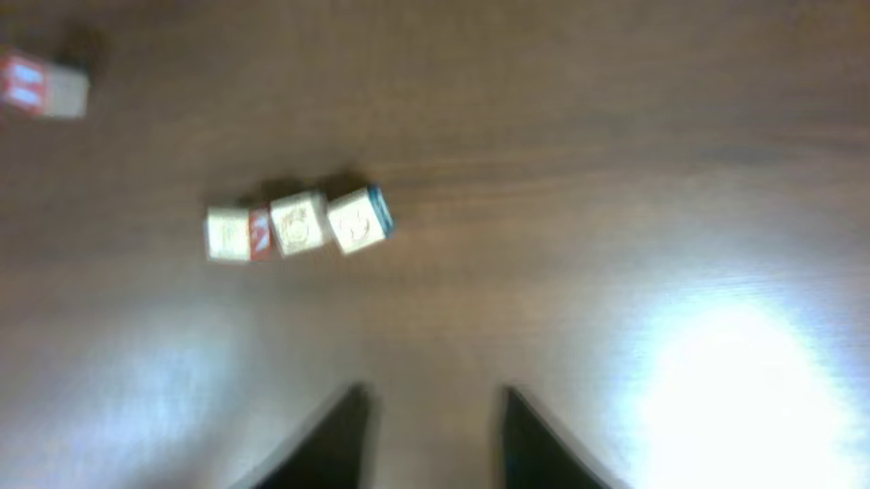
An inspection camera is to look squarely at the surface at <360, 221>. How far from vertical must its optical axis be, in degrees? About 9 degrees
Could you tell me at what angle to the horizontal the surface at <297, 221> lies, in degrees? About 9 degrees
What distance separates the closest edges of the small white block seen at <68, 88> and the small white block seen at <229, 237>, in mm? About 110 mm
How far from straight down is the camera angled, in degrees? About 16 degrees
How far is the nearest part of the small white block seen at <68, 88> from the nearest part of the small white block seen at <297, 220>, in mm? About 153 mm
